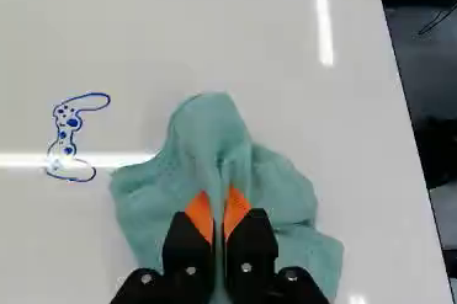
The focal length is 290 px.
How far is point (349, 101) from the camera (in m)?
0.312
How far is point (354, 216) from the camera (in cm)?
28.1
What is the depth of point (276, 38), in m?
0.326
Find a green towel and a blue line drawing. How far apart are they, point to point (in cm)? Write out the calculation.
Green towel: pixel (208, 154), depth ~ 17.0 cm
Blue line drawing: pixel (63, 166), depth ~ 27.6 cm
Offset in the image plane ~ 14.0 cm
Depth offset = 27.6 - 17.0 = 10.6 cm
Total distance = sqrt(offset in the image plane**2 + depth offset**2) = sqrt(14.0**2 + 10.6**2) = 17.6 cm
